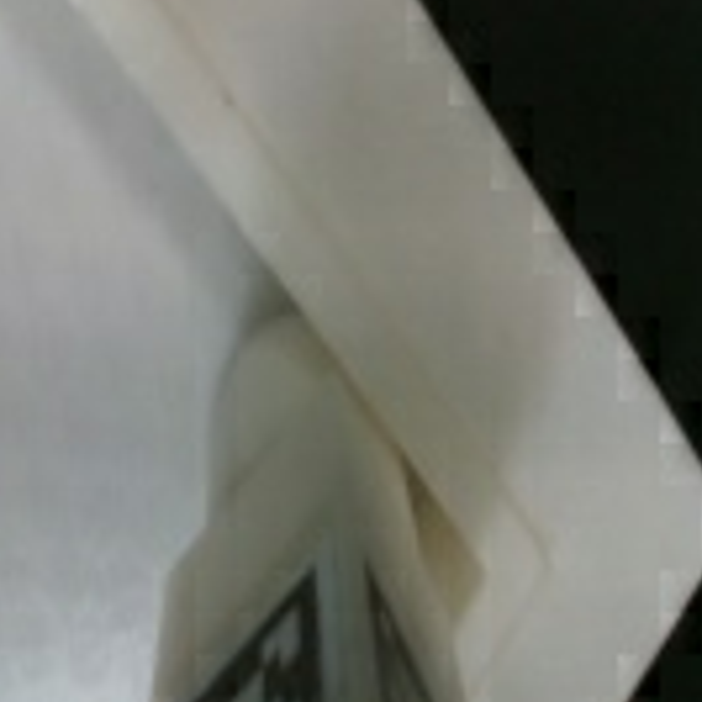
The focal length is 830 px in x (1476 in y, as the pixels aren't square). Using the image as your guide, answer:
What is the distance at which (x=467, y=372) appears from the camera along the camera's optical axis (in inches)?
4.67

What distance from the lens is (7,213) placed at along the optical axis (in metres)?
0.134

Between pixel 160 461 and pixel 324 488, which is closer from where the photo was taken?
pixel 324 488

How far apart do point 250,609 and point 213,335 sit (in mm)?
47

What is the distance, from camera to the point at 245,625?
0.325 feet

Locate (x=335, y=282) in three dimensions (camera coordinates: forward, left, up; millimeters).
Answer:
(114, 2, 5)

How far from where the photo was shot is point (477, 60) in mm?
137

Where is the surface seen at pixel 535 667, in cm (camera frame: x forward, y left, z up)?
(13.0, -2.9, -2.8)

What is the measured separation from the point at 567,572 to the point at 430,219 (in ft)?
0.129

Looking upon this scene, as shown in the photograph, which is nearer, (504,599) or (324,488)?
(324,488)

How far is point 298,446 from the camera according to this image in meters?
0.115

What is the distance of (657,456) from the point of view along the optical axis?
0.410ft

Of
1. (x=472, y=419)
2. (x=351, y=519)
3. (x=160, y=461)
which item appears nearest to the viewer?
(x=351, y=519)

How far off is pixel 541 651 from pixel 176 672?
0.191 feet

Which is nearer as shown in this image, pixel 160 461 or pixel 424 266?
pixel 424 266

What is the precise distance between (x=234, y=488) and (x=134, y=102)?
0.039 meters

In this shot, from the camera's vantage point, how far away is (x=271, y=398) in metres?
0.127

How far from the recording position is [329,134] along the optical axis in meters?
0.110

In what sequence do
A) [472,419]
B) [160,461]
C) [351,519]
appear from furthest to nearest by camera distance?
[160,461] → [472,419] → [351,519]

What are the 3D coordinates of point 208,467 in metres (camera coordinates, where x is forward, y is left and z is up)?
(0.141, 0.024, -0.011)

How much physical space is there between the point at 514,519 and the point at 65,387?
76mm

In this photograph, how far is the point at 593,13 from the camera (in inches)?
5.42

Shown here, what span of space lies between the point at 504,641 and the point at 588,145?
4.9cm
